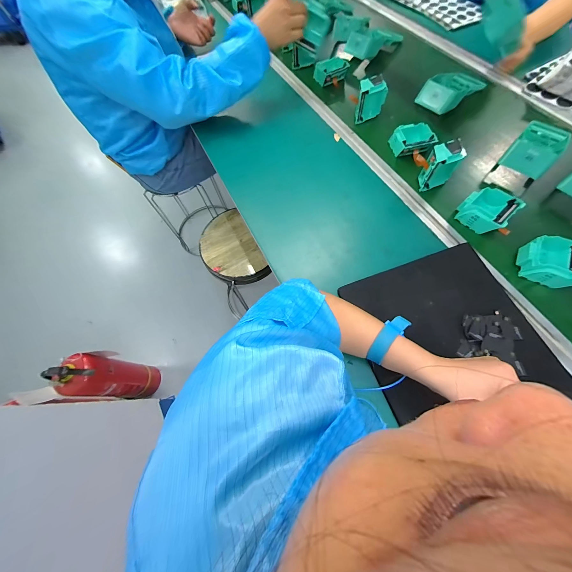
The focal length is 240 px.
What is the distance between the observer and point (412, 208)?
1.598 ft

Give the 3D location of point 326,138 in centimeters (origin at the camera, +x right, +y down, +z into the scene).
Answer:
(9.9, -36.0, 58.9)

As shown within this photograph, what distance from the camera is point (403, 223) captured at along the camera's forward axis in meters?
0.475

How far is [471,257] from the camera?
1.369ft

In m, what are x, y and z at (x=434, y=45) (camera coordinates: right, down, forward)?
(0.432, -0.699, 0.705)

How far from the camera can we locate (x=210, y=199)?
3.559 ft

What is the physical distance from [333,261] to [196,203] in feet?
4.351

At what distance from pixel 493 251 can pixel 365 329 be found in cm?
32.6

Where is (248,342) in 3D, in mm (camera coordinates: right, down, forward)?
(-29, 43, 186)

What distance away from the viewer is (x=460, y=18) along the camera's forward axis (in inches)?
28.41

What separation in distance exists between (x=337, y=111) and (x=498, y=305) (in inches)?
22.83

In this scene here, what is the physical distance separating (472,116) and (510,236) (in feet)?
1.251

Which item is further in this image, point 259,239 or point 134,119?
point 134,119

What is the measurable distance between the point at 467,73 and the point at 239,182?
26.03 inches

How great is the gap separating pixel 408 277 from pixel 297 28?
597 mm

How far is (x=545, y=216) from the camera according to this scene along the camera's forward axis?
1.496 feet

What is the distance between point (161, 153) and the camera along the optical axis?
794 millimetres

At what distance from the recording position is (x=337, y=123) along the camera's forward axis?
1.957ft

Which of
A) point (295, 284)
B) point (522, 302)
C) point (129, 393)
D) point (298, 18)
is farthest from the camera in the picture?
point (129, 393)

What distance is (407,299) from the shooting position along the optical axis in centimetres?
40.2

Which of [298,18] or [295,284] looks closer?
[295,284]

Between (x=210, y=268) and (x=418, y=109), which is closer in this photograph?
(x=418, y=109)

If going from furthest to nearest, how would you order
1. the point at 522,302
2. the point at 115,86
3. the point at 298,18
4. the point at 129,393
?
the point at 129,393
the point at 115,86
the point at 298,18
the point at 522,302
